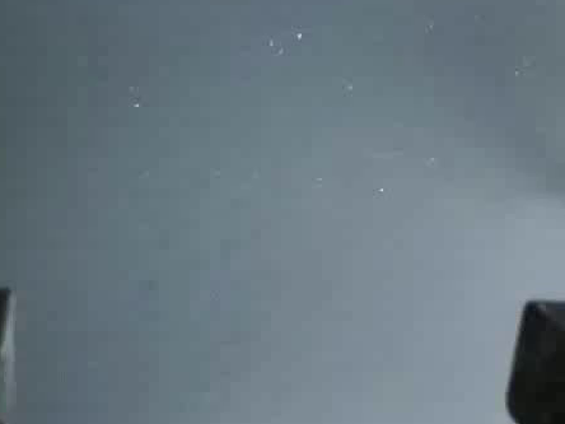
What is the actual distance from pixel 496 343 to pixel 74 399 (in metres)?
0.38

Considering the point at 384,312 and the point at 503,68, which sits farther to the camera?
the point at 384,312

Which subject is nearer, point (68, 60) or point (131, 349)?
point (68, 60)

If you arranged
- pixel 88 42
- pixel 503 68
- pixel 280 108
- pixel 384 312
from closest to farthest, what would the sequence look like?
pixel 88 42 → pixel 280 108 → pixel 503 68 → pixel 384 312

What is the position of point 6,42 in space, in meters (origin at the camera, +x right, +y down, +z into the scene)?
(-0.175, -0.109, 0.577)

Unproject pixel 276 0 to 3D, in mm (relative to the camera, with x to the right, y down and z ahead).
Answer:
(-6, -142, 642)

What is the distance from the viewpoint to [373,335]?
31.90 inches

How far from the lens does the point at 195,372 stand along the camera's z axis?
0.75 m

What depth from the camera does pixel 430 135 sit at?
74.1 centimetres

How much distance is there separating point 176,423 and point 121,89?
0.974 ft

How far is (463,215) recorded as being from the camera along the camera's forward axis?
0.79 m

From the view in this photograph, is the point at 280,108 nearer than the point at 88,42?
No

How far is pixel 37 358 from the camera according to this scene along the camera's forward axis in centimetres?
68.9

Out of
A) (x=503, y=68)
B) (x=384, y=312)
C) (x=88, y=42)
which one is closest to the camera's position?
(x=88, y=42)

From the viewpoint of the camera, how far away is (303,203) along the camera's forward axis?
2.369 feet

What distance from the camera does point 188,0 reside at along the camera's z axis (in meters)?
0.62

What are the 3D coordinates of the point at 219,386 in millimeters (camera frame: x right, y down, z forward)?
(-52, 143, 770)

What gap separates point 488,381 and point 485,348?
0.04 m

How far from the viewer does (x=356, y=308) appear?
2.595 ft

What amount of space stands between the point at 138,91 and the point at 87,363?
0.22m

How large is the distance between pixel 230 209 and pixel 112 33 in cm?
16.6

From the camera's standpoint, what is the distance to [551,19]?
73.9cm

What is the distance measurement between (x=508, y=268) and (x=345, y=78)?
0.25m
